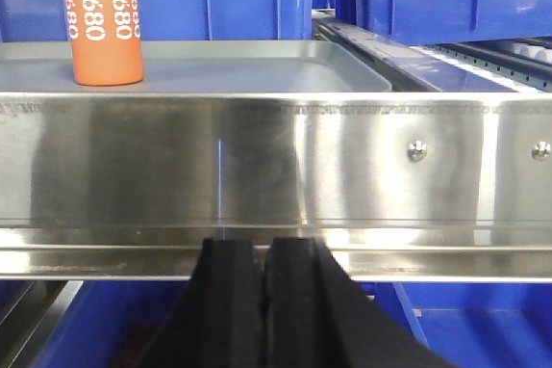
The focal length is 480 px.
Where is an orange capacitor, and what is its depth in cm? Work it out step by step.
Pixel: (102, 19)
Opposite edges: (68, 22), (137, 16)
Apparent size = √((137 − 68)² + (22 − 16)²) = 69 px
Physical size ≈ 4.3 cm
Depth = focal length × physical size ÷ apparent size = 480 × 4.3 ÷ 69 = 29.9 cm
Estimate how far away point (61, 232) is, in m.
0.235
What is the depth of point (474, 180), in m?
0.224
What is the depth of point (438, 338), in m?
0.903
